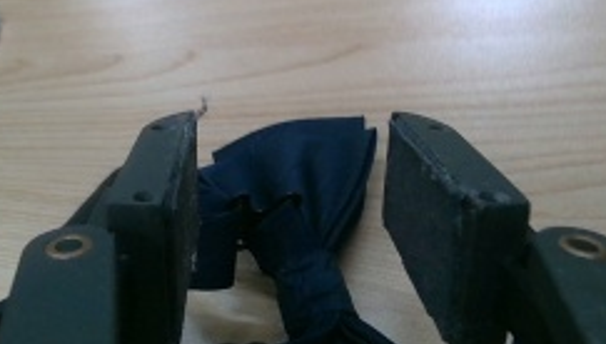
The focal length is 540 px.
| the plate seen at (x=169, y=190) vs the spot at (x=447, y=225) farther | no plate in this image |
